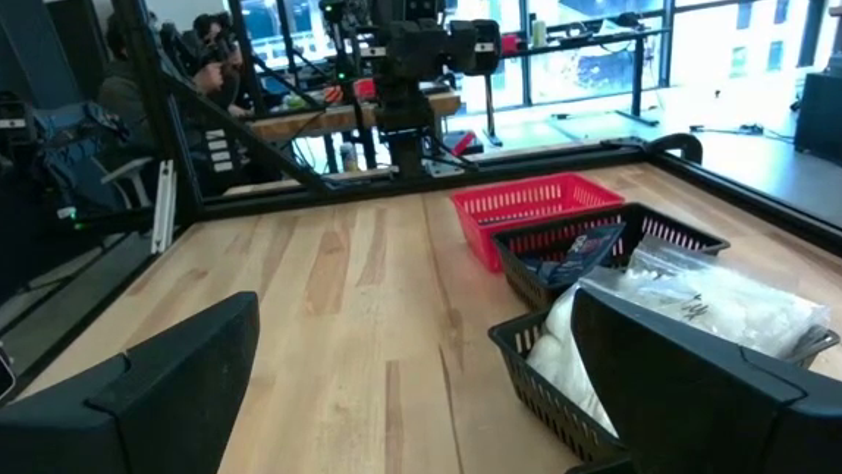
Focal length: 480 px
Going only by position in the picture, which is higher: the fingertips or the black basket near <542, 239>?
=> the black basket near <542, 239>
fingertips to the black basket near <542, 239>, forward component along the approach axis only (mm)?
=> about 333 millimetres
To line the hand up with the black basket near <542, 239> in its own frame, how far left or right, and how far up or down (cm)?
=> right 14.0 centimetres, then down 10.7 centimetres
